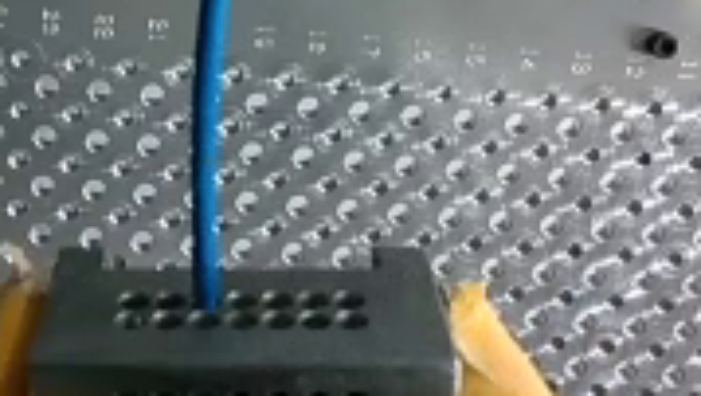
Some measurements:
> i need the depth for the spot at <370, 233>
~47.3 centimetres
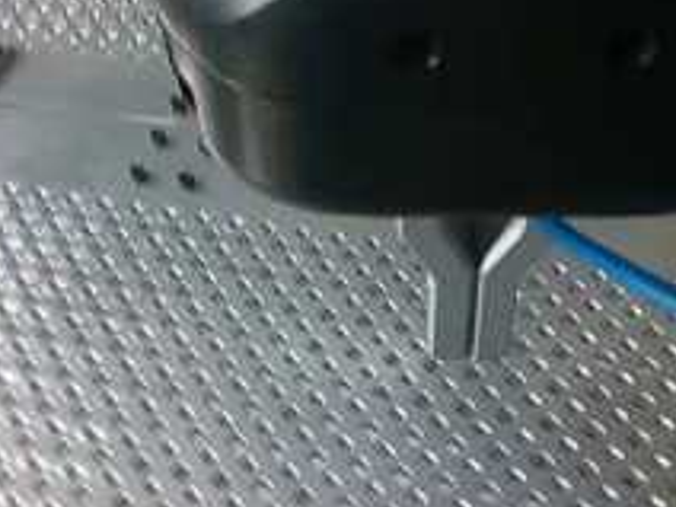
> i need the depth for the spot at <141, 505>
~44.0 centimetres
